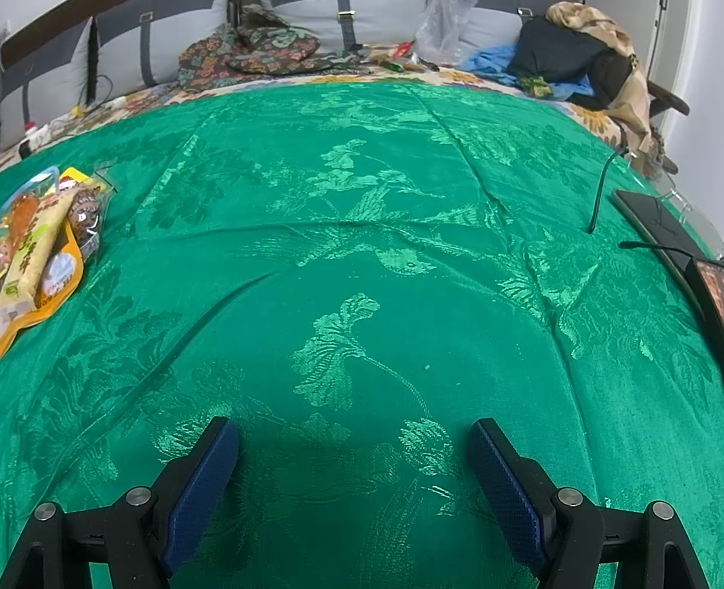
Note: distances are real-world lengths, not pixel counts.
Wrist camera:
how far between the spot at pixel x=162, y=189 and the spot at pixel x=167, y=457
Straight line: 20.7 cm.
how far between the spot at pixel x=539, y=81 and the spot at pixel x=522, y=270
Straight line: 90.6 cm.
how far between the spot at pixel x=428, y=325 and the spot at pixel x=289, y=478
Straight line: 8.2 cm.
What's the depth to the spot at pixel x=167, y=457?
That's 10.5 cm.
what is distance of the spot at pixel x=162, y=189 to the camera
The depth is 23.4 cm.
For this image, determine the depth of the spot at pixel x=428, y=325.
Close to 14.7 cm.
